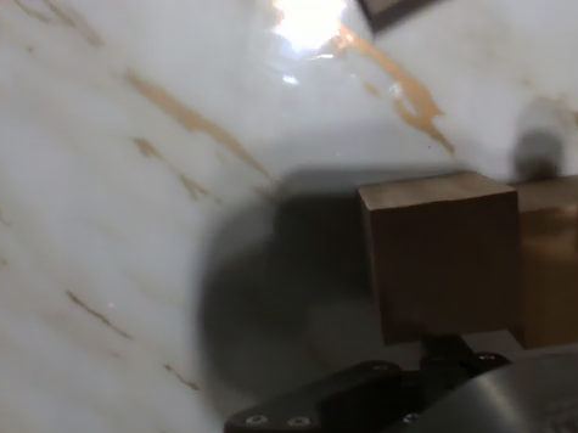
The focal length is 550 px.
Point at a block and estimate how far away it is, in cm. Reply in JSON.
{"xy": [442, 220], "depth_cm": 21.4}
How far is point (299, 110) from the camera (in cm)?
25.9
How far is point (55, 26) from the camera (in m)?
0.243
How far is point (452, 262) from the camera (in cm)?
21.8
